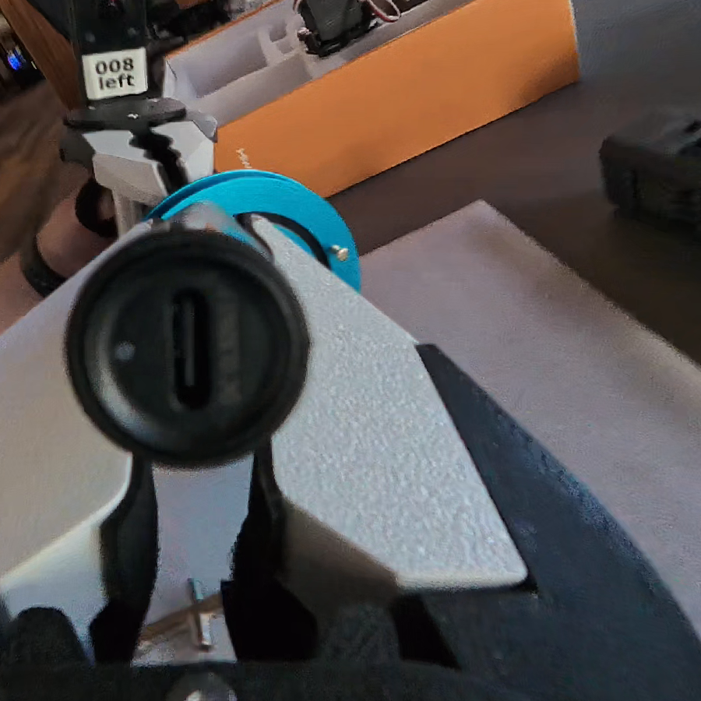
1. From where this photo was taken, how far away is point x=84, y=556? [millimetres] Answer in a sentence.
The depth is 66 millimeters.
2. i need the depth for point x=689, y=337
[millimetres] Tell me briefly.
Depth: 277 millimeters.
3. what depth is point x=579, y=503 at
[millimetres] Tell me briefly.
Looks like 82 millimeters.
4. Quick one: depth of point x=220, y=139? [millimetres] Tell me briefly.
408 millimeters, roughly.
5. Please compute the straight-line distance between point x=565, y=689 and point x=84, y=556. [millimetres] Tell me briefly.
47 millimeters
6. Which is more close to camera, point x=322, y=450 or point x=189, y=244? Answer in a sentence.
It's point x=189, y=244.
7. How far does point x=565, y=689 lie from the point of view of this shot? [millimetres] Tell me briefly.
Close to 65 millimeters.
